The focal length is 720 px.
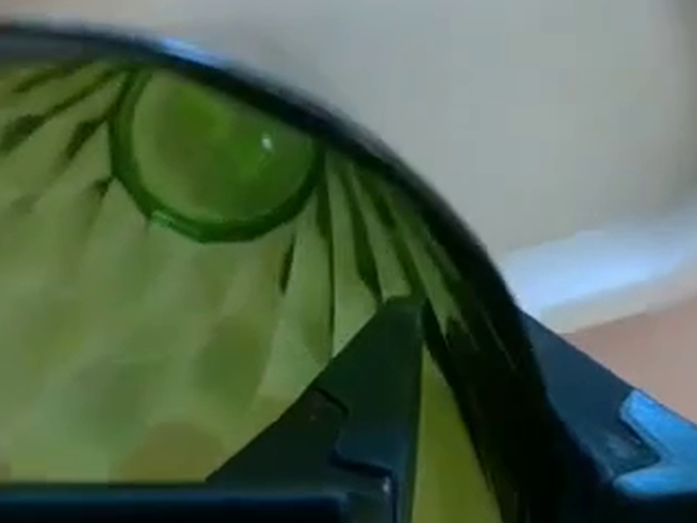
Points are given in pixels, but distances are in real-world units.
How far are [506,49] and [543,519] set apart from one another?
0.497ft

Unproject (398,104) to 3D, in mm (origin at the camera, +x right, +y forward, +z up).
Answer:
(15, 208, 46)

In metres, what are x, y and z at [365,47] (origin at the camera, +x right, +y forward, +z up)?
(0.005, 0.206, 0.063)

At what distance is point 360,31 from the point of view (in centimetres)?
20.5

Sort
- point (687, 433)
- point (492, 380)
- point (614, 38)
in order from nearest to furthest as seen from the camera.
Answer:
point (687, 433), point (492, 380), point (614, 38)

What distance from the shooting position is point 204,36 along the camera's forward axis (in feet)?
0.70

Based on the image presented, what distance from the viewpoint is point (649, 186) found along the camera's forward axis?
0.20 m

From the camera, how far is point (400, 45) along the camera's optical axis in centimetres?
20.4

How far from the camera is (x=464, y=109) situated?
20.4 cm

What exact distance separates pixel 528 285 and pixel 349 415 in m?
0.14

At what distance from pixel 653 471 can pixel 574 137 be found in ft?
0.51

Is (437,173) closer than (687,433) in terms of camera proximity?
No

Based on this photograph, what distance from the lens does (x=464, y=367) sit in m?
0.11

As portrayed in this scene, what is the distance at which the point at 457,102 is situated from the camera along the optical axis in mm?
204

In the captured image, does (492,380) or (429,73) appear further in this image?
(429,73)

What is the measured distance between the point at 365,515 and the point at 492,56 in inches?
7.10

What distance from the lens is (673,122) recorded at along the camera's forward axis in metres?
0.19

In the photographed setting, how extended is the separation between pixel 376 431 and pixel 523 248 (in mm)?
154

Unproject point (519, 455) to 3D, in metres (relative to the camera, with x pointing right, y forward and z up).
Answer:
(0.020, 0.084, -0.023)

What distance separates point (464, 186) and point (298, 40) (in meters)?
0.07

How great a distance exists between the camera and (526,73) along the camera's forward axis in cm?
19.9

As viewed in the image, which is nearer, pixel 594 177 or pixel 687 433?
pixel 687 433

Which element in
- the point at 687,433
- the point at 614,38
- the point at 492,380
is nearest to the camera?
the point at 687,433
